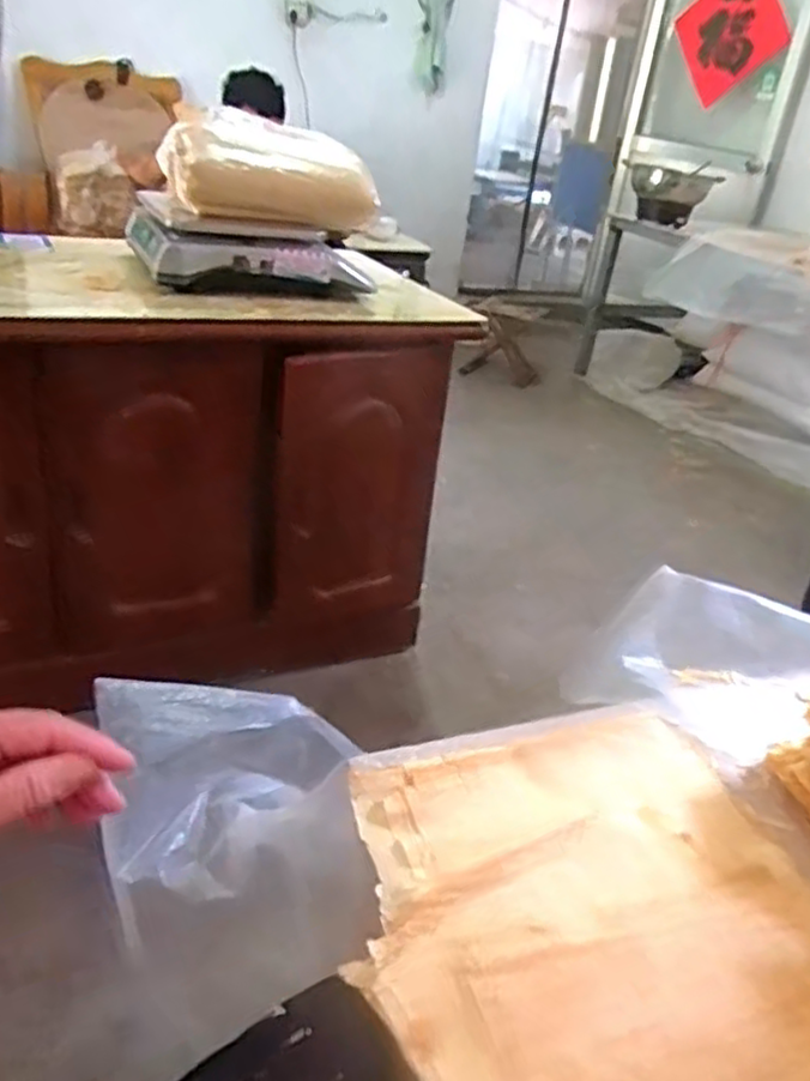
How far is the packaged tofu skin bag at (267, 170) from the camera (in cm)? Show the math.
Opposite edges: (156, 151), (376, 188)
Real size ≈ 35.9 cm
Size in the image = √((376 − 156)² + (188 − 151)²) = 223 px
Focal length ≈ 810 px
Depth = focal length × real size ÷ size in the image = 810 × 35.9 ÷ 223 = 130.4 cm
